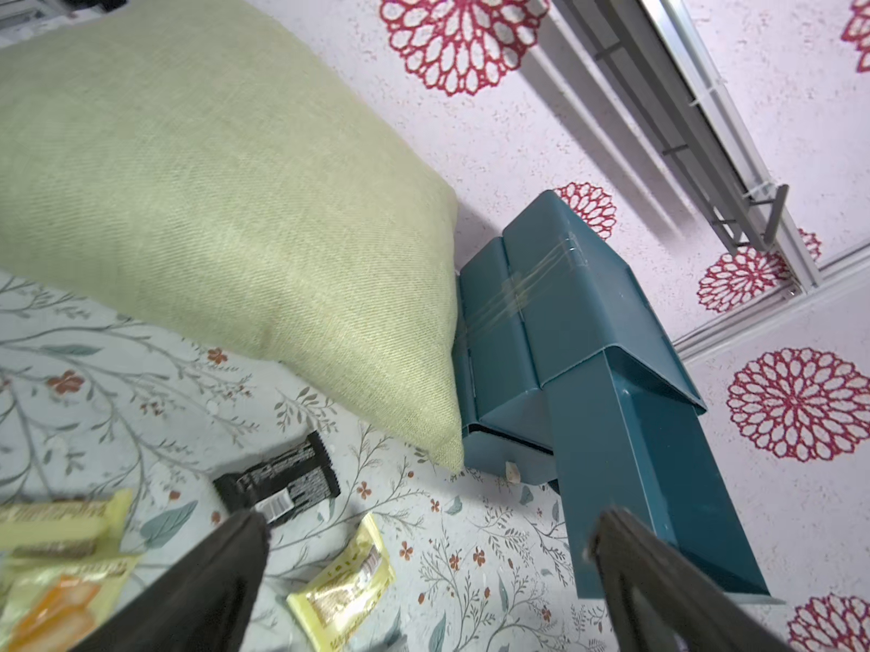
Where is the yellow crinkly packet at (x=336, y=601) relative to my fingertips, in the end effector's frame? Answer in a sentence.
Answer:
The gripper should go 2.7 inches left, 7.1 inches down and 3.1 inches forward.
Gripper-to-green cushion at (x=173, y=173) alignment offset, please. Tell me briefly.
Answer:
I'd say 5.8 inches left and 2.6 inches up.
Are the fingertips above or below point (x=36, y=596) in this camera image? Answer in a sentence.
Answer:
In the camera image, the fingertips are above point (x=36, y=596).
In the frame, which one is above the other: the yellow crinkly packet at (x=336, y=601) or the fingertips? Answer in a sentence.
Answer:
In the frame, the fingertips are above the yellow crinkly packet at (x=336, y=601).
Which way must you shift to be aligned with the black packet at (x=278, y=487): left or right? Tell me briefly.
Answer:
I'd say left.
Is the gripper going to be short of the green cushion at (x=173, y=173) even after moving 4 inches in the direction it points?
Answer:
yep
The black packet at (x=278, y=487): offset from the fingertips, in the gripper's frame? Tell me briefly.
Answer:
Shift 4.5 inches left, 5.1 inches down and 4.8 inches forward.
